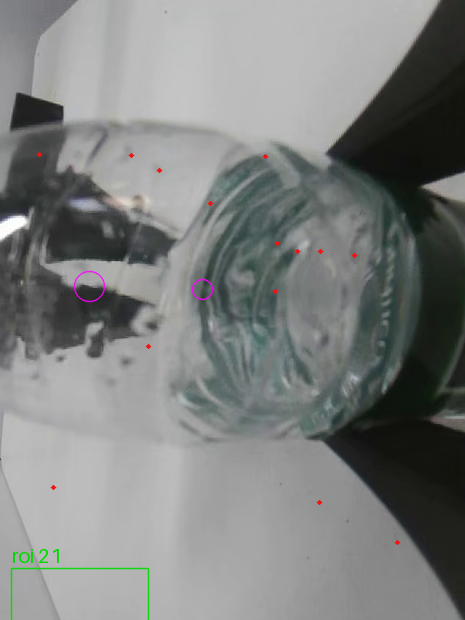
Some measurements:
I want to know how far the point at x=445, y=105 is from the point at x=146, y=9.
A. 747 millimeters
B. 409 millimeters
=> B.
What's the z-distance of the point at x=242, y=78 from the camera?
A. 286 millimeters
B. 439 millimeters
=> A.
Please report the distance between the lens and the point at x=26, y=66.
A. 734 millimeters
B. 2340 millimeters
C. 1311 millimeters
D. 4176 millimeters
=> A.
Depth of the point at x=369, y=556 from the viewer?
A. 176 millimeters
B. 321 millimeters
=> A.
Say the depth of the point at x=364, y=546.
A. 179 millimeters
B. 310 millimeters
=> A.
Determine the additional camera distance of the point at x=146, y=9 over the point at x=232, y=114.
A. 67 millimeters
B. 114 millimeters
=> B.
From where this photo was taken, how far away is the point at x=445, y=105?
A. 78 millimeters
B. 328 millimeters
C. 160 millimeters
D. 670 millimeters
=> A.
